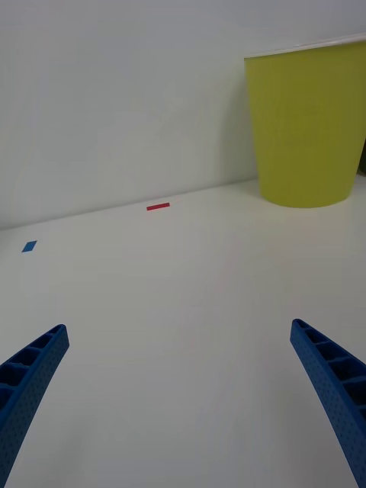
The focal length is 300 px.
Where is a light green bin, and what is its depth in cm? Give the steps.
Pixel: (309, 129)
Edge pixels: (304, 49), (323, 206)
Span in the image = sqrt((323 - 304)^2 + (206 - 49)^2) = 158 px
True span: about 22.7 cm
Depth = focal length * true span / span in the image = 300 * 22.7 / 158 = 43.1 cm
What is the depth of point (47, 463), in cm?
22.5
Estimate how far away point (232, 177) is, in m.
0.623
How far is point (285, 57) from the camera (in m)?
0.377
